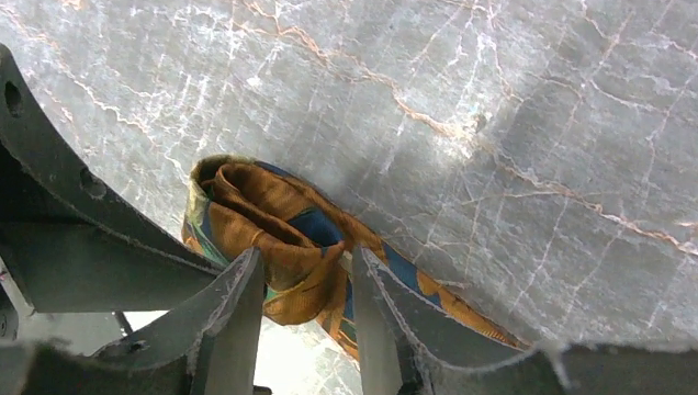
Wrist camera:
Is the point at (234,25) in front of the point at (124,228), as seen from the camera? Reply YES or NO. Answer: NO
Depth of the point at (246,53) from the viewer? I need it in mm. No need to be exact. Answer: approximately 222 millimetres
How far is the point at (436,262) from me, looking through this camera? I need it in mm. No need to be exact. Answer: approximately 174 millimetres
Tell me the distance between the camera and the point at (598,2). I need it in mm. No need to be exact. Answer: approximately 149 millimetres
How far from the camera would you say the point at (527,127) is? I need it in mm. No need to be exact. Answer: approximately 159 millimetres
